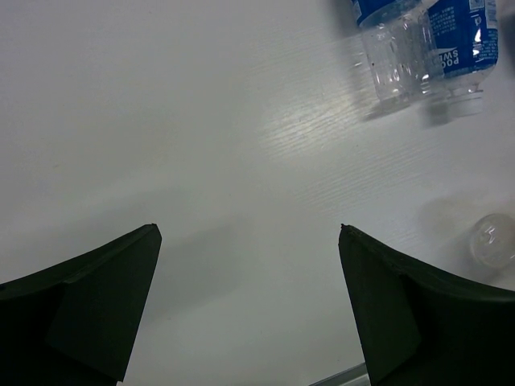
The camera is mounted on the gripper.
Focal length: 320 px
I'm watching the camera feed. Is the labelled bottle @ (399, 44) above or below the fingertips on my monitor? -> above
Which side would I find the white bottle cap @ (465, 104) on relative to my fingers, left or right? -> right
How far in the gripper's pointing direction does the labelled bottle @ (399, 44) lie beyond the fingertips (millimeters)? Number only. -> 264
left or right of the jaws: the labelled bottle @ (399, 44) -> right
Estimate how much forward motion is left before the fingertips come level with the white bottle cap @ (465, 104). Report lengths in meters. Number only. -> 0.196
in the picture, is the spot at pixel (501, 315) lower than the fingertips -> yes
